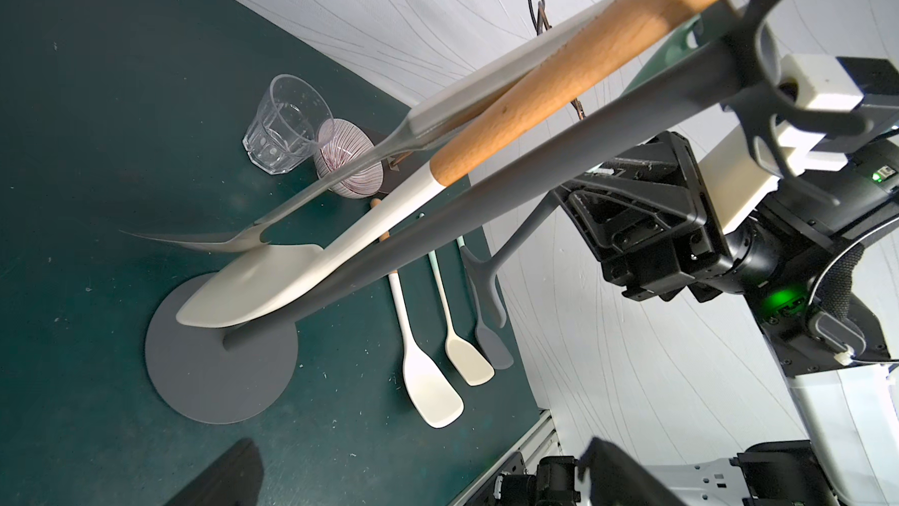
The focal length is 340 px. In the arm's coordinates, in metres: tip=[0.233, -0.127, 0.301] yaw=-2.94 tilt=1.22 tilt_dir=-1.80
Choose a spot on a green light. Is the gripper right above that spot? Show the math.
Green light: pixel (784, 297)
Going straight down, the gripper lands at: (141, 478)
Error right in the image: about 0.247 m
Error up in the image: about 0.100 m
Image right, in the arm's axes = (cos(yaw), sin(yaw)) = (cos(-2.94), sin(-2.94)) = (-0.980, -0.200)
Image up, in the arm's axes = (-sin(yaw), cos(yaw)) = (0.200, -0.980)
Move = error right * image right + error up * image up = 0.247 * (-0.980, -0.200) + 0.100 * (0.200, -0.980) = (-0.222, -0.147) m
Target = tip + move = (0.233, -0.127) + (-0.222, -0.147) = (0.011, -0.274) m
Distance to move = sqrt((-0.222)^2 + (-0.147)^2) = 0.266 m
Lined up (within 0.02 m)? 0.266 >= 0.02, so no
